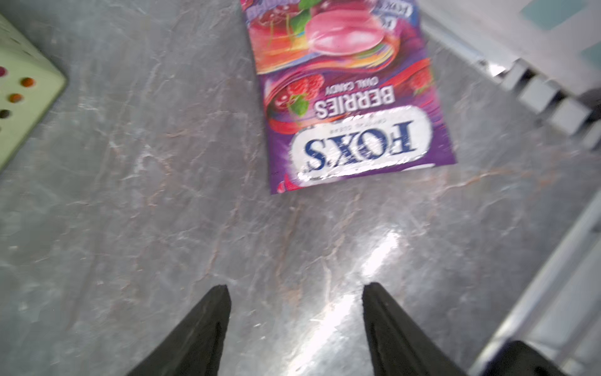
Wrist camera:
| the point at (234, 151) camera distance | 0.17 meters. |
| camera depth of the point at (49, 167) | 0.18 meters. |
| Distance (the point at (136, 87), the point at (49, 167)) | 0.10 meters. |
